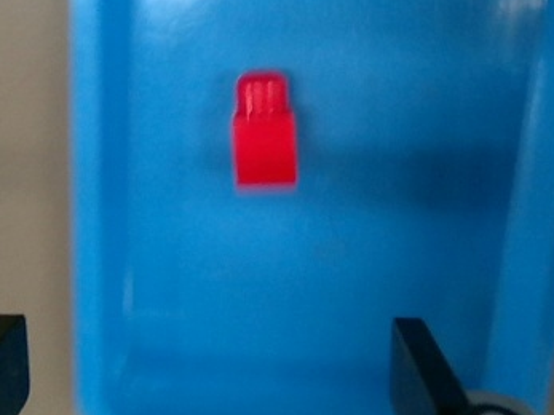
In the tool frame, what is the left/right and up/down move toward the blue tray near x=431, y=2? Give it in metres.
It's 0.109 metres right and 0.110 metres up in the gripper's frame.
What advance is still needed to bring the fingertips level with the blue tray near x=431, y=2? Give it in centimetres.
About 17.7 centimetres, forward only.
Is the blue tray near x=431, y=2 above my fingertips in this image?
Yes.
